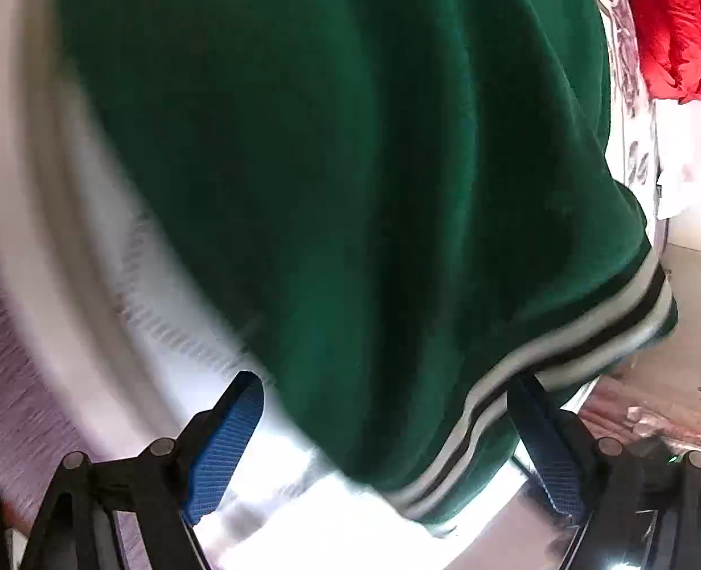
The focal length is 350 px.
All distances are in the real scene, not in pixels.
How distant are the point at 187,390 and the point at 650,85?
1193 mm

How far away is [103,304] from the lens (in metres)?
0.105

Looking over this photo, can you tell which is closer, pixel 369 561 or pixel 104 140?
pixel 104 140

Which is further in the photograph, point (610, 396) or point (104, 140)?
point (610, 396)

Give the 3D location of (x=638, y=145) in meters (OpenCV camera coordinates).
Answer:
(0.676, -0.334, 0.574)

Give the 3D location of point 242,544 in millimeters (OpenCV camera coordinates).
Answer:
(-71, 160, 166)

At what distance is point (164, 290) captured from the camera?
0.382 feet

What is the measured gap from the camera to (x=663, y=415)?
0.921 m

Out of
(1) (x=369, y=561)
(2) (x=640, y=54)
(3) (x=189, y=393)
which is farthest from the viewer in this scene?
(2) (x=640, y=54)

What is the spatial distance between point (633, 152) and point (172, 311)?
87.2 centimetres

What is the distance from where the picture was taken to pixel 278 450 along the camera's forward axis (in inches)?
6.51

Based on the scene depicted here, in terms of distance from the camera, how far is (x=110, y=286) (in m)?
0.106

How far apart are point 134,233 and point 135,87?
0.162ft

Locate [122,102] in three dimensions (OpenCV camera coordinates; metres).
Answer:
(-0.073, -0.056, 0.082)

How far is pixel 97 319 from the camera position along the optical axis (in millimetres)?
105

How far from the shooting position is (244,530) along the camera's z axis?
0.165 metres

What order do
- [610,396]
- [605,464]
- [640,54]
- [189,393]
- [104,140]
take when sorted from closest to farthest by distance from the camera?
[605,464] < [104,140] < [189,393] < [640,54] < [610,396]

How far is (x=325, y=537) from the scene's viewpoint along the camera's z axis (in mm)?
209

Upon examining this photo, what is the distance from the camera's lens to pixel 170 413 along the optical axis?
5.11 inches

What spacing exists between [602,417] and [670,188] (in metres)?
0.979

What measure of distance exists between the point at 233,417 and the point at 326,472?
0.126 m

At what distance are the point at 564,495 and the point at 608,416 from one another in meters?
1.553

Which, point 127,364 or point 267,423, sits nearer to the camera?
point 127,364
